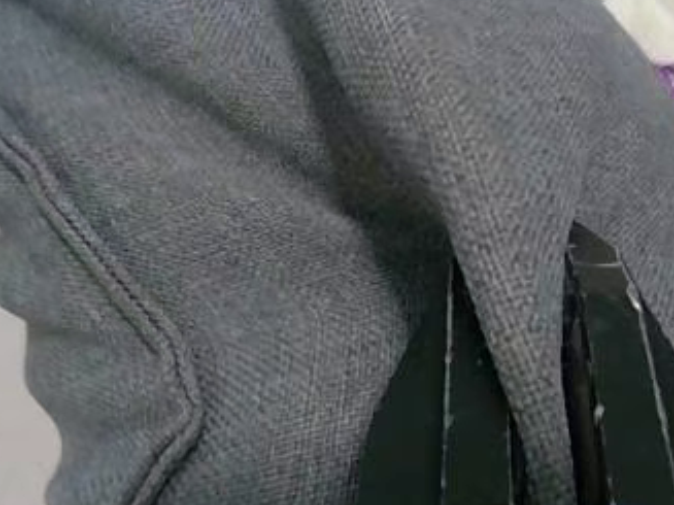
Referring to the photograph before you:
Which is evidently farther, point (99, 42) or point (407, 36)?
point (99, 42)

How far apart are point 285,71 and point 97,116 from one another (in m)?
0.031

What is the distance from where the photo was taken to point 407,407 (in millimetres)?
79

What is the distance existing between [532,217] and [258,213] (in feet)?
0.150

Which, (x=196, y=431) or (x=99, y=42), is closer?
(x=196, y=431)

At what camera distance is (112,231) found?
126 mm

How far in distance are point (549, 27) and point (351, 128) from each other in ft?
0.126

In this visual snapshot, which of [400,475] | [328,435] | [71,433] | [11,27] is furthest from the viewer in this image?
[11,27]

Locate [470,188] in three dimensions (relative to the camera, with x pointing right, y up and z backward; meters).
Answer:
(0.014, 0.007, -0.090)

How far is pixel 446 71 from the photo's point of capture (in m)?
0.101

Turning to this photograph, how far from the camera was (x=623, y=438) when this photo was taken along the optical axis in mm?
70

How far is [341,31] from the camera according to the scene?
0.110 m

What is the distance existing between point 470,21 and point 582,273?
43 mm

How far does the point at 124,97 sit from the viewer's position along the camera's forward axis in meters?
0.137

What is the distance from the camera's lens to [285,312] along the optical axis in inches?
4.52

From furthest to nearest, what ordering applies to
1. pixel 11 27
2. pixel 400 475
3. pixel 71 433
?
pixel 11 27 > pixel 71 433 > pixel 400 475

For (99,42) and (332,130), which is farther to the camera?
(99,42)

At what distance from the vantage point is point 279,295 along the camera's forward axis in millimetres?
116

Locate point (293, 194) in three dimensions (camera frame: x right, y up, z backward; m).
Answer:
(-0.006, 0.008, -0.122)

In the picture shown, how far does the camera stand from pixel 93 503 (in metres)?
0.108

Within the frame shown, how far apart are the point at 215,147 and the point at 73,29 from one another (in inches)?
1.48

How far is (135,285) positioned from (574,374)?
64 mm

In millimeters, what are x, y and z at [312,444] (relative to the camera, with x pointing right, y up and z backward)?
(-2, -22, -102)
